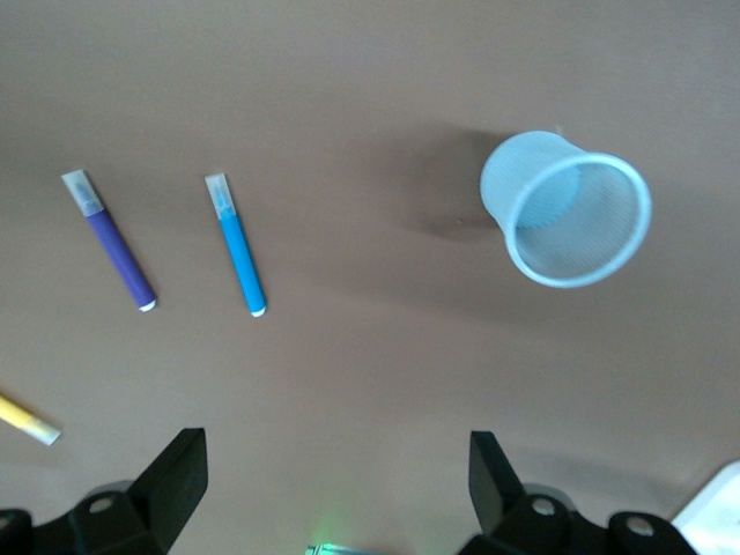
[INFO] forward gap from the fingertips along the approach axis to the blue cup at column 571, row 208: 213 millimetres
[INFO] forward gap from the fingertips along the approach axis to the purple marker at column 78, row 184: 215 millimetres
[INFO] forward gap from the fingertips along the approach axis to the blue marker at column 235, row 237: 228 millimetres
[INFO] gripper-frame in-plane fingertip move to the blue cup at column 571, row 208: 176 millimetres right and 94 millimetres up
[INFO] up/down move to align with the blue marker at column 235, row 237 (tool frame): 70 millimetres up
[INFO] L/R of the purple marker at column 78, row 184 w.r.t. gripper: left
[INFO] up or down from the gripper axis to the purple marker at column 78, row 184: up
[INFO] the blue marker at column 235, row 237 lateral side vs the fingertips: left
